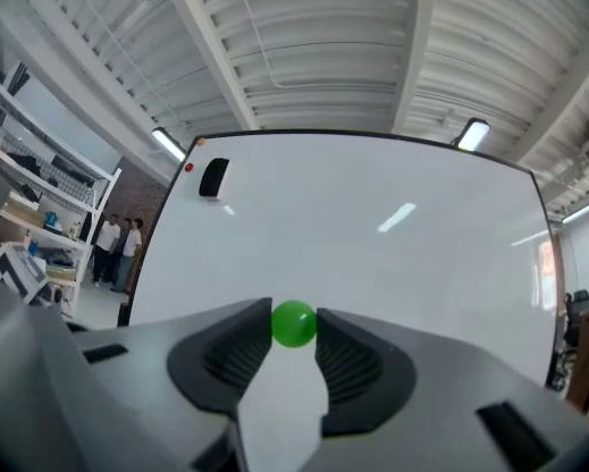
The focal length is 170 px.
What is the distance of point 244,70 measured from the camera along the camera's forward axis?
1151mm

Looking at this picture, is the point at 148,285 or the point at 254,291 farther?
the point at 148,285

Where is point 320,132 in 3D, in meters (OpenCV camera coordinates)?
(0.073, -0.282, 0.415)

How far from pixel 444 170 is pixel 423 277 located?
273 mm

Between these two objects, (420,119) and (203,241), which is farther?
(420,119)

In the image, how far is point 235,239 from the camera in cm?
35.8

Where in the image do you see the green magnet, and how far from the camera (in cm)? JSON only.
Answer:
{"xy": [295, 326], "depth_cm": 10.9}

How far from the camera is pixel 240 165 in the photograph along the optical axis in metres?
0.419

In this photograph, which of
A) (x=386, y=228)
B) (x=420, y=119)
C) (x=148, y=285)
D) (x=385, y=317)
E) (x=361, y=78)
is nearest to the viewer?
(x=385, y=317)

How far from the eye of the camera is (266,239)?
0.347 metres

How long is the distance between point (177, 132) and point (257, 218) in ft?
9.069

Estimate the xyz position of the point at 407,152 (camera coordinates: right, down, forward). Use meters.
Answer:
(0.289, -0.204, 0.356)

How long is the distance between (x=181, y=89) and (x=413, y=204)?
2418 mm

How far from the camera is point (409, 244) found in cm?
30.0

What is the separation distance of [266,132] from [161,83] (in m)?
2.147

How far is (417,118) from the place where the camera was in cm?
130.0

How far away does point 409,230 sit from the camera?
30.7 cm

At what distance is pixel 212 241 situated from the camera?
36.5cm
